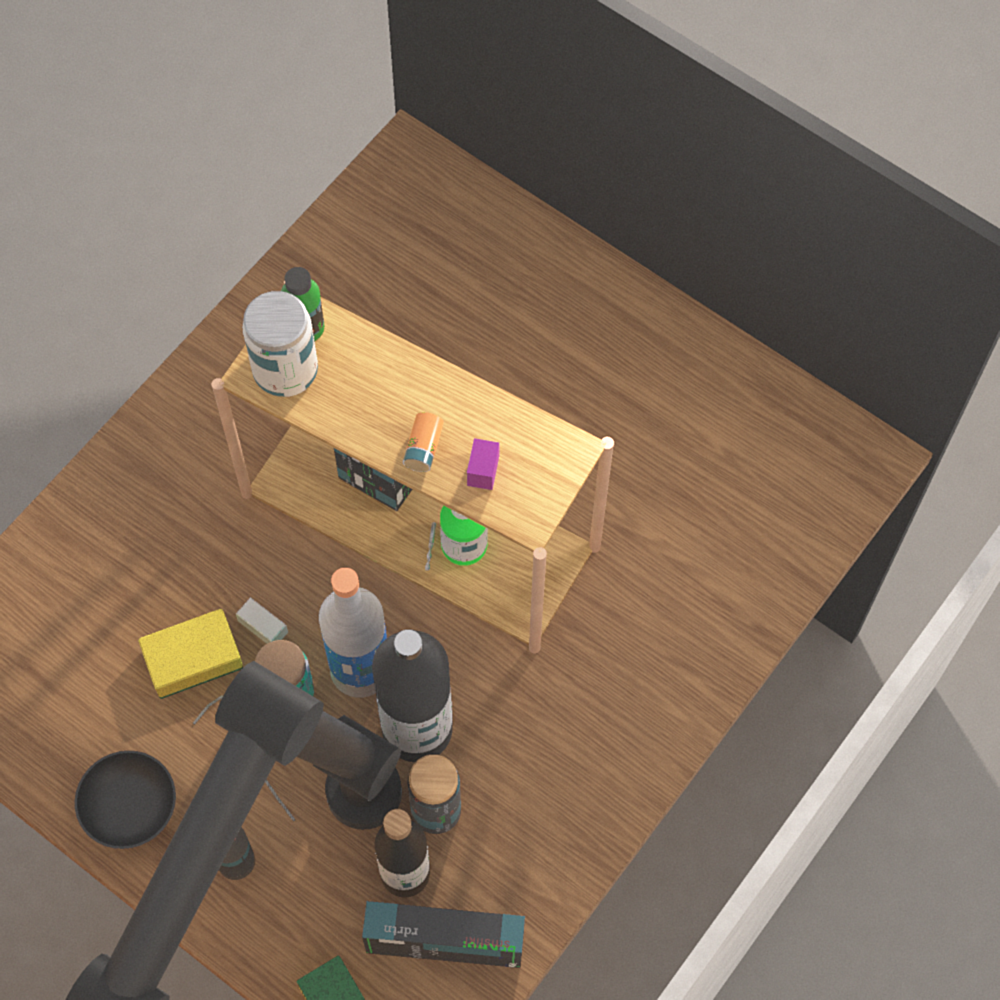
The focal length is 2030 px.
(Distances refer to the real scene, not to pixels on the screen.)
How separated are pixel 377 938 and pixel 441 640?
41.3cm

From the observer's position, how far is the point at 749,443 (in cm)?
269.4

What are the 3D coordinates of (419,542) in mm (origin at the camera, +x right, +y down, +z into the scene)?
(-104, 55, 2625)

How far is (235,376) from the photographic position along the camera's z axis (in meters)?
2.380

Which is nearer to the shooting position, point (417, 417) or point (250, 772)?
point (250, 772)

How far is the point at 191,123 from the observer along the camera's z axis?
12.309 feet

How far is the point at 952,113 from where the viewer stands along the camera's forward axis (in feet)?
12.362

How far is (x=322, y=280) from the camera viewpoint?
279.3 centimetres

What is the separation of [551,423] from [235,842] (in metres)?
0.608

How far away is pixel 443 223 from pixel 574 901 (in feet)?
3.171

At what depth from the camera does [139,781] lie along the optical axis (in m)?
2.497

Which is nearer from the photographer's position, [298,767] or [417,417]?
[417,417]

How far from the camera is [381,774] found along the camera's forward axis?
2334 mm

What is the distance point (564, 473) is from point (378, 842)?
47.2cm

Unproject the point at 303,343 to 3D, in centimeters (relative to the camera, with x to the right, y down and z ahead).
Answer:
(-22.1, -17.6, 228.0)

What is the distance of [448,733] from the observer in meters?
2.488

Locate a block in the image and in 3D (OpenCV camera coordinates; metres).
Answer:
[483, 464], at (-0.019, -0.040, 2.295)

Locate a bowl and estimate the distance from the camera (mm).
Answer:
(125, 799), 2488 mm
